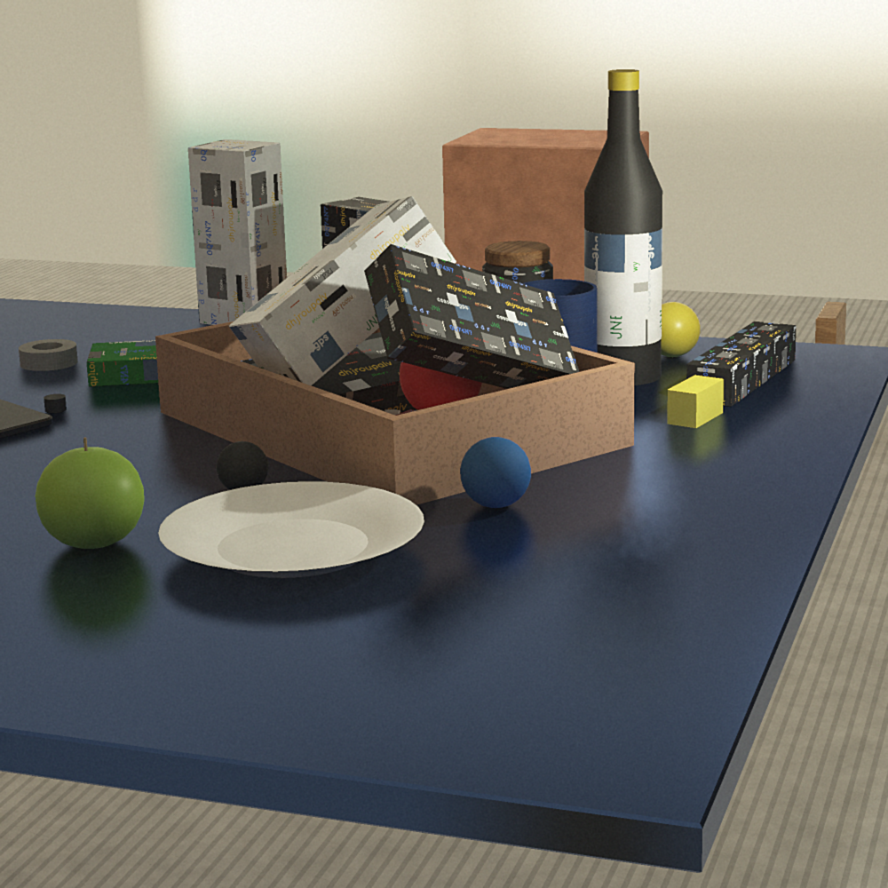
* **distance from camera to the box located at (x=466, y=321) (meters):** 1.58
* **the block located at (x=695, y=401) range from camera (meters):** 1.69
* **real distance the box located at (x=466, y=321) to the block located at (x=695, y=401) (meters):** 0.24
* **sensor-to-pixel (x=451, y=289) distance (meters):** 1.59
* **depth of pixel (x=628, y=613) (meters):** 1.28
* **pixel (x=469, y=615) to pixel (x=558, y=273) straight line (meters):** 3.26
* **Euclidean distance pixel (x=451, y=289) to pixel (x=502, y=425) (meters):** 0.13
